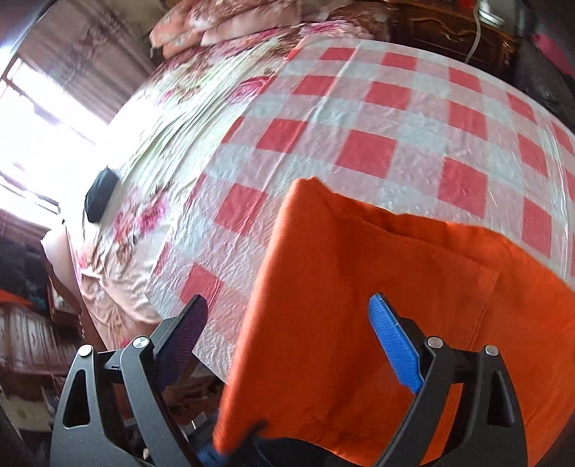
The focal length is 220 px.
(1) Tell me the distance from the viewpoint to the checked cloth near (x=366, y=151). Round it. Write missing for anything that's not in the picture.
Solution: I'd say 22 cm.
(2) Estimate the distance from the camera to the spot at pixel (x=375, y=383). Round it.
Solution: Looks like 15 cm.
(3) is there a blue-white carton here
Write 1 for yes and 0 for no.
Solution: 0
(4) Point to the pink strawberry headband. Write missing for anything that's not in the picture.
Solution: missing
